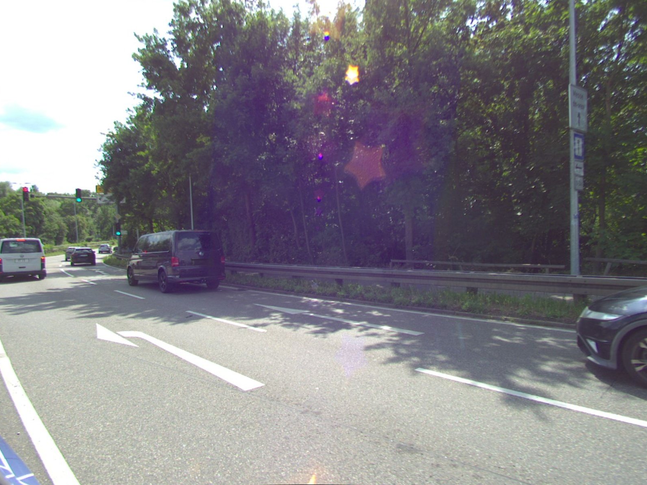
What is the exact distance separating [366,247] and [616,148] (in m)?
9.07

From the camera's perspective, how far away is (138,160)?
2746 centimetres

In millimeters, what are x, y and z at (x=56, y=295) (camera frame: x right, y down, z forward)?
(-8605, 1663, 12719)

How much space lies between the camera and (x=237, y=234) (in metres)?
24.1

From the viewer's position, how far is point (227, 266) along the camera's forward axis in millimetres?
12420

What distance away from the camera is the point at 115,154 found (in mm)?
27582

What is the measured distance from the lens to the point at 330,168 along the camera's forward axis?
1927 centimetres

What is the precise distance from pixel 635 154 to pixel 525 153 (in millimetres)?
2831

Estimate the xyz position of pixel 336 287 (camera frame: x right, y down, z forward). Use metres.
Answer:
(0.35, 1.18, 10.99)

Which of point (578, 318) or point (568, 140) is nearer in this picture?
point (578, 318)

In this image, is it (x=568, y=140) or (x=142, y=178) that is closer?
(x=568, y=140)

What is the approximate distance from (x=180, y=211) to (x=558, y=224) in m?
25.5

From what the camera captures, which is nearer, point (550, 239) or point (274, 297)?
point (274, 297)

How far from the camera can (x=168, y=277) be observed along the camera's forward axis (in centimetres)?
1238

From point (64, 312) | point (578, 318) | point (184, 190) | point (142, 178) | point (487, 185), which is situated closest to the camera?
point (578, 318)

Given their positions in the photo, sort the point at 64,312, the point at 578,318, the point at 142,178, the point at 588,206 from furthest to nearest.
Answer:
the point at 142,178 > the point at 588,206 > the point at 64,312 > the point at 578,318

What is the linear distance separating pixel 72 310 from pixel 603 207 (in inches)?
554

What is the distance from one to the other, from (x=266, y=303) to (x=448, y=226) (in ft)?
26.1

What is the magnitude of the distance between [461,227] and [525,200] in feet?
8.26

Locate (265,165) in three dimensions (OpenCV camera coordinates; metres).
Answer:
(-2.27, -2.95, 15.79)

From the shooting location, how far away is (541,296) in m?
7.73

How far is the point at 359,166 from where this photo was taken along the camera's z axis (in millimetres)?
18236

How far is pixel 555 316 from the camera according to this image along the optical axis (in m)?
7.17
